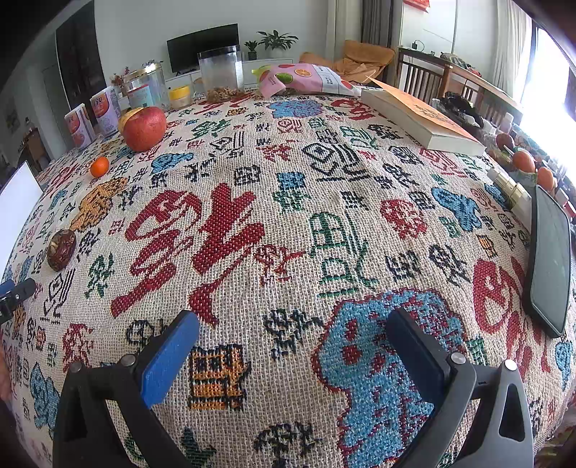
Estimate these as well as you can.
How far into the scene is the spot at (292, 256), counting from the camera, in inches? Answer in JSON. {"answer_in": 5.3}
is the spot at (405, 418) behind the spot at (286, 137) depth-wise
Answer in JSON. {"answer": false}
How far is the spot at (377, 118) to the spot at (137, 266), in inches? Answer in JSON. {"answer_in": 13.9}
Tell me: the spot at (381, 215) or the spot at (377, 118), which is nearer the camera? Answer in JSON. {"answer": "spot at (381, 215)"}
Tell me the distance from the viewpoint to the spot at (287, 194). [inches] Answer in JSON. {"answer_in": 6.7}
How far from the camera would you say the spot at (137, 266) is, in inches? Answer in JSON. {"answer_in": 5.2}
